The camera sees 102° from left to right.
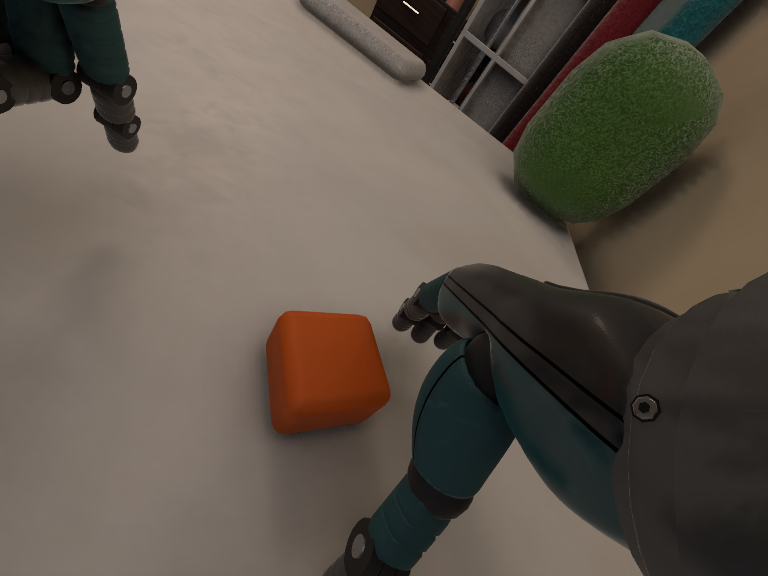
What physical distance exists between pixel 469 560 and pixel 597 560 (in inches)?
4.65

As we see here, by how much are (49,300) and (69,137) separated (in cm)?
14.1

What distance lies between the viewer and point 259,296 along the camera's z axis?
216 millimetres

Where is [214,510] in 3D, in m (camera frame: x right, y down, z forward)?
(-0.074, 0.097, 0.136)

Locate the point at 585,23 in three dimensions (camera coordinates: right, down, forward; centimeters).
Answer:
(93.0, -122.1, 143.9)

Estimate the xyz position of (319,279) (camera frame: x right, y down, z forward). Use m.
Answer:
(-0.053, -0.007, 0.255)

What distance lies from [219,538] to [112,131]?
0.21m

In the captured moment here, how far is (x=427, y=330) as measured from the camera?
21.7 cm

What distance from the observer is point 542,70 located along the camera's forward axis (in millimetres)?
1592

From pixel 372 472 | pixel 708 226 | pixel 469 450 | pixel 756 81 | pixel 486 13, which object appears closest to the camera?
pixel 469 450

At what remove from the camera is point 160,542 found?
0.12 metres

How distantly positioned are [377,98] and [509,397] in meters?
0.77

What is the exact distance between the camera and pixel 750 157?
55.0 cm

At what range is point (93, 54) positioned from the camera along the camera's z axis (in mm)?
130

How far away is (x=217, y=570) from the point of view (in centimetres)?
12.5

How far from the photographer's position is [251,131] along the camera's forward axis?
34.4cm

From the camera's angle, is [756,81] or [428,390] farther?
[756,81]

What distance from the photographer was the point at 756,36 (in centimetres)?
77.1

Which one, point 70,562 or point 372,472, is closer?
point 70,562

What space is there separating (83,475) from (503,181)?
887 millimetres

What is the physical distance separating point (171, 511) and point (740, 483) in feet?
0.57

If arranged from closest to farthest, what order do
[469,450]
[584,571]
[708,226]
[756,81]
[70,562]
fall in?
[469,450] < [70,562] < [584,571] < [708,226] < [756,81]
